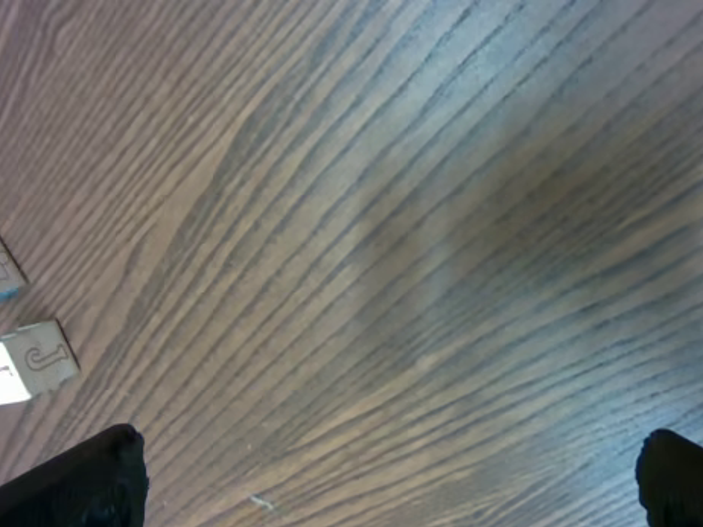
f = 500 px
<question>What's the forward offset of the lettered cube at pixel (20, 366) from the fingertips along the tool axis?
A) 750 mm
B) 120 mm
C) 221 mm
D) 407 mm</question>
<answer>B</answer>
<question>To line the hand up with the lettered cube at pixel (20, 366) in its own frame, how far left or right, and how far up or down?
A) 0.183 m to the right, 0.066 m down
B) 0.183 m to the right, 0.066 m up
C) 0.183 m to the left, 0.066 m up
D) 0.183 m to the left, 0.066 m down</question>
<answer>D</answer>
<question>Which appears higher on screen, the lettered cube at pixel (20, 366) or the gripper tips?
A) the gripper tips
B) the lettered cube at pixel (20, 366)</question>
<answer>B</answer>
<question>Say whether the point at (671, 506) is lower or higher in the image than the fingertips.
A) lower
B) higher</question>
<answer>A</answer>
